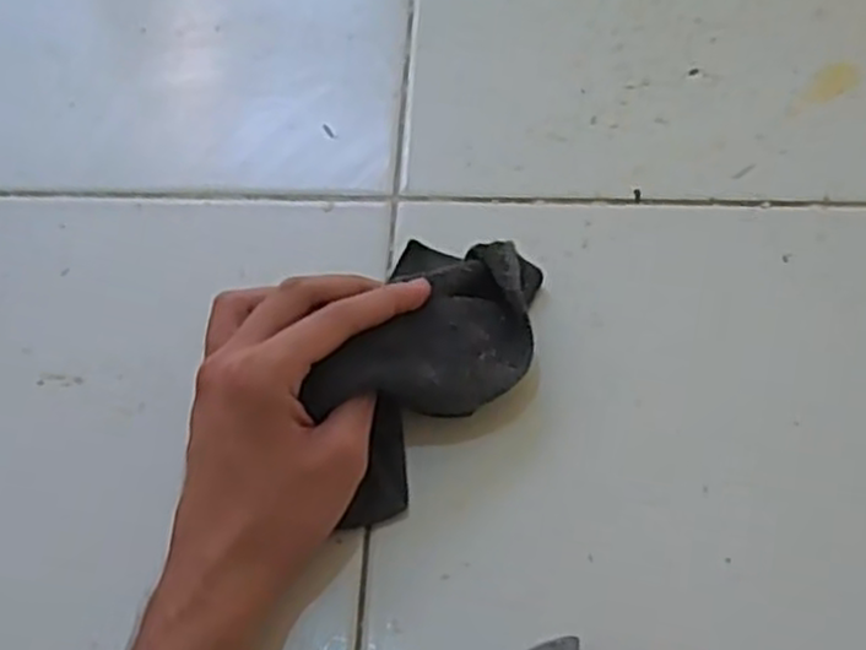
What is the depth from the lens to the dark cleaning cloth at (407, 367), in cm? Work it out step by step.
Opposite edges: (541, 271), (337, 527)
True size across the line of sight ≈ 15.2 cm
Size in the image = √((541 − 337)² + (527 − 271)²) = 327 px
Focal length ≈ 910 px
Distance from the camera = focal length × true size / size in the image = 910 × 15.2 / 327 = 42.3 cm
